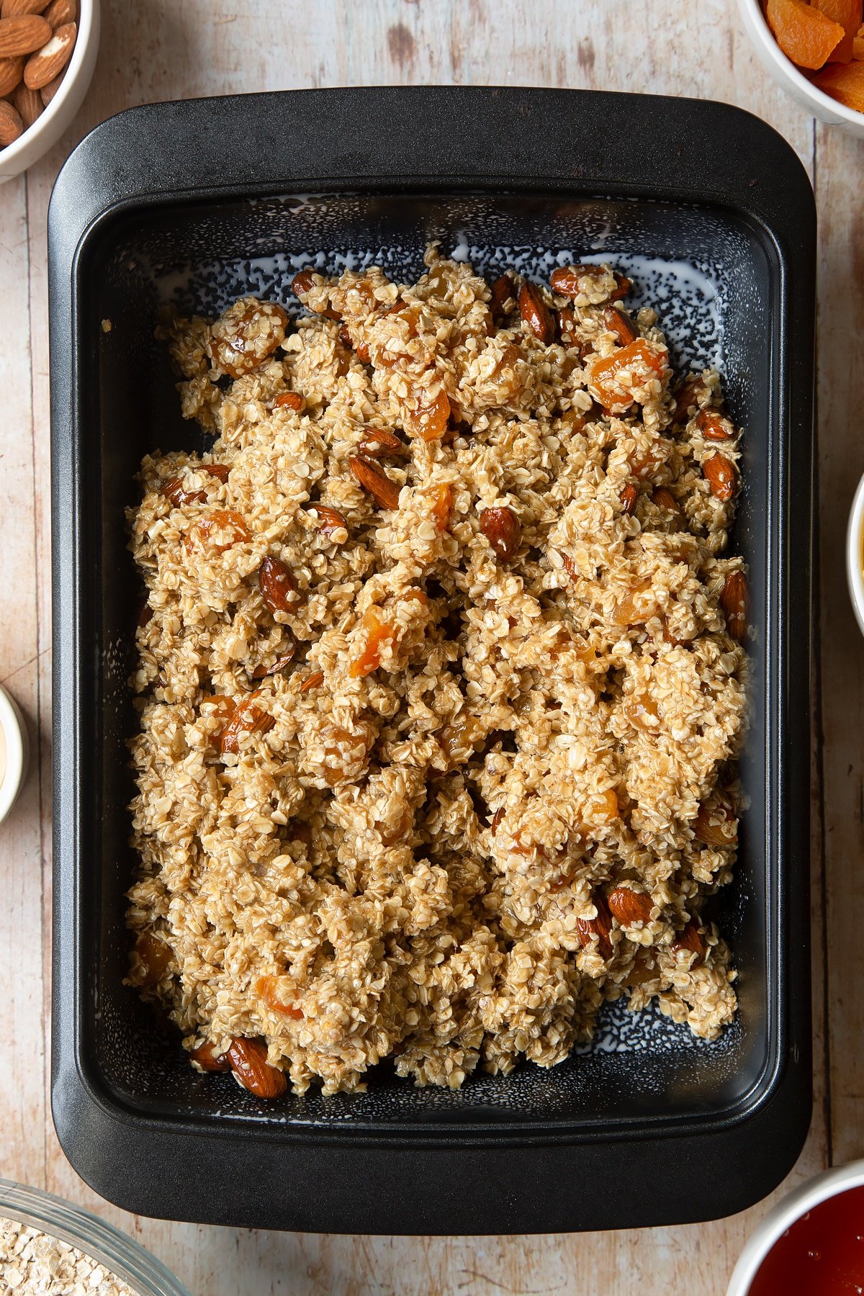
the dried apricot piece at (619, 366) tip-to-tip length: 26mm
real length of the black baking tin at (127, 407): 364mm
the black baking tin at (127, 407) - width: 238mm
